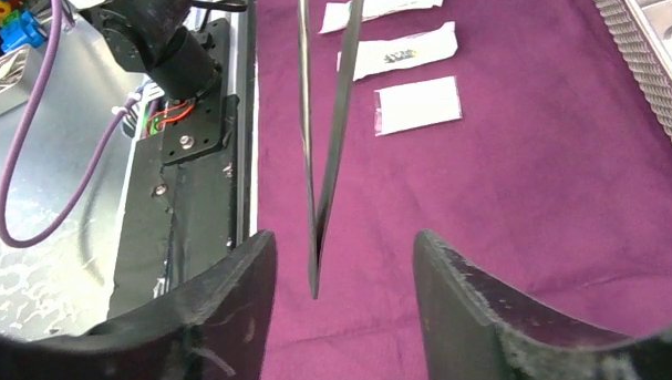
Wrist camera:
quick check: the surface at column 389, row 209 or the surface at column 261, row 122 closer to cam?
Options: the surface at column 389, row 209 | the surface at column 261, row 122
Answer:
the surface at column 389, row 209
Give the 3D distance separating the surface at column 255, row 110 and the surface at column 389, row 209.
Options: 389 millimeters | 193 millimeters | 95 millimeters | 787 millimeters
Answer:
193 millimeters
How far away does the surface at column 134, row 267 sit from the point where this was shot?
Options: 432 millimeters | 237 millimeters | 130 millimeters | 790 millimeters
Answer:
432 millimeters
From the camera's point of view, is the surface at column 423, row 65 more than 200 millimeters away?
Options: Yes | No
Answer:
Yes
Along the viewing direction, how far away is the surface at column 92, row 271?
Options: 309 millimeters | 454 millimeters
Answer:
454 millimeters
